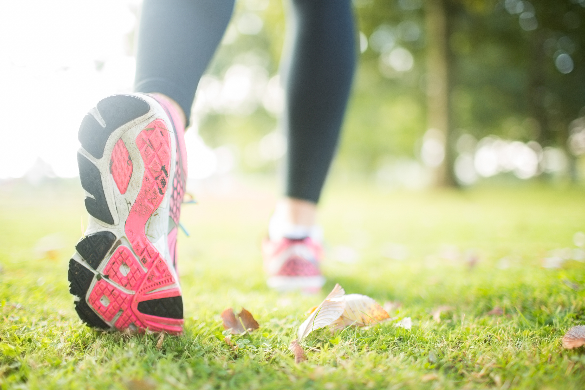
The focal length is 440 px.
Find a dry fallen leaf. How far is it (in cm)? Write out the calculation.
Pixel: (343, 312)
Endpoints: (300, 324), (380, 306)
Span in pixels = sqrt((380 - 300)^2 + (324 - 306)^2) = 82 px
Real span ≈ 7.5 cm
Distance = focal length * real span / span in pixels = 440 * 7.5 / 82 = 40.2 cm
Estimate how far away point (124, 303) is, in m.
0.378
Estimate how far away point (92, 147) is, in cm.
37.6
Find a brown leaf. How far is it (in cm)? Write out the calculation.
Pixel: (361, 311)
Endpoints: (333, 322), (385, 310)
Span in pixels = sqrt((385 - 333)^2 + (322 - 310)^2) = 53 px
Real span ≈ 5.0 cm
Distance = focal length * real span / span in pixels = 440 * 5.0 / 53 = 41.5 cm
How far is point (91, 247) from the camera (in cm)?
37.3
